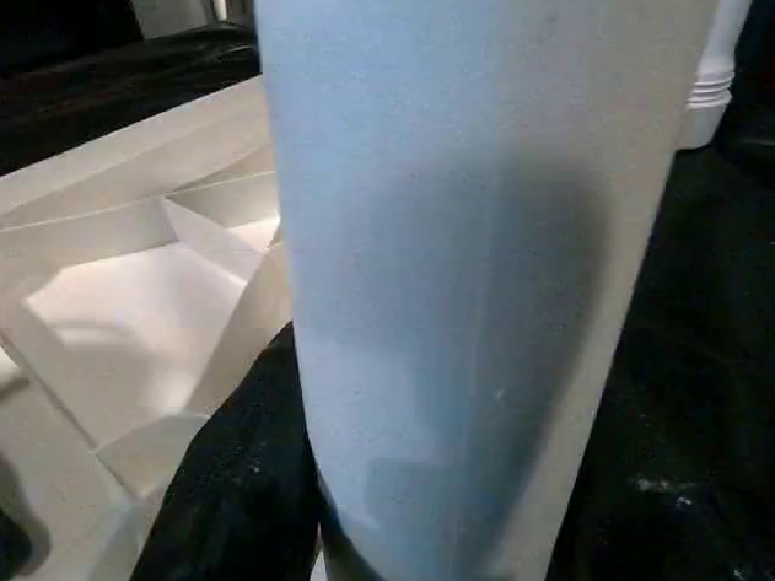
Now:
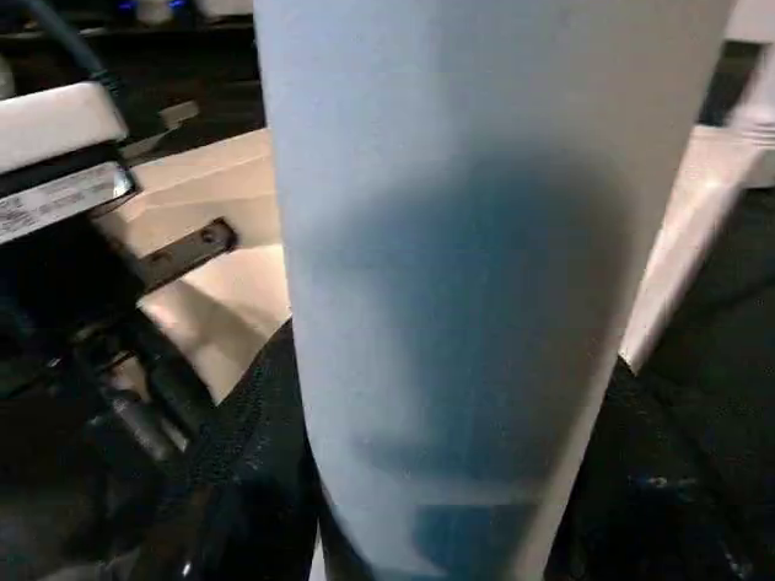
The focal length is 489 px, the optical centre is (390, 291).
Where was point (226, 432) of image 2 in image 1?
on the gripper
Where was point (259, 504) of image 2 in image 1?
on the gripper
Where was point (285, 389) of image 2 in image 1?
on the gripper
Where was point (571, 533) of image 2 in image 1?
on the gripper
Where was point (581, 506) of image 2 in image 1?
on the gripper
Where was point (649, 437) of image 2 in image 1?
on the gripper
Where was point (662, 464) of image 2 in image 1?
on the gripper
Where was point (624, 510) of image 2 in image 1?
on the gripper
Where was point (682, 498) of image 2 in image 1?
on the gripper
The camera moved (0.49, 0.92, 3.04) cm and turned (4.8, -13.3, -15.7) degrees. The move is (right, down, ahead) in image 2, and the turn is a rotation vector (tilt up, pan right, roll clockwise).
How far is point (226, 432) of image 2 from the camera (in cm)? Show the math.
In image 1: it moves with the camera, so can't triangulate
Depth by eye ≈ 6.7 cm
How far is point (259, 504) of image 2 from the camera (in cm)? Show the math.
In image 1: it moves with the camera, so can't triangulate
Depth by eye ≈ 6.1 cm
